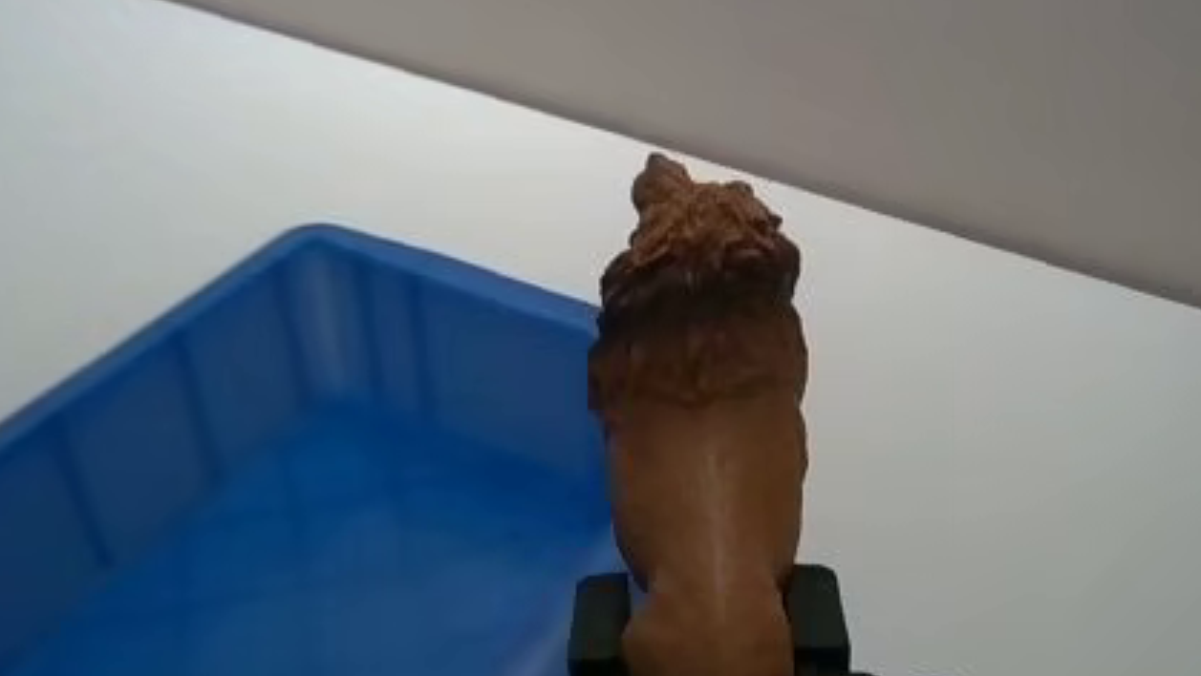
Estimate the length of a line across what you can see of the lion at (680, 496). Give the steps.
Real size ≈ 2.7 cm
Edge pixels: (611, 496), (801, 496)
Size in the image = 801 − 611 = 190 px
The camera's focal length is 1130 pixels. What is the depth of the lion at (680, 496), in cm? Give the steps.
Distance from the camera = focal length × real size / size in the image = 1130 × 2.7 / 190 = 16.1 cm
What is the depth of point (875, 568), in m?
0.39
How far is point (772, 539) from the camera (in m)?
0.16
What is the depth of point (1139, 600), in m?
0.38
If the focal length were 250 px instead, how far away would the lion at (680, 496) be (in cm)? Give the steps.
Distance from the camera = focal length × real size / size in the image = 250 × 2.7 / 190 = 3.6 cm
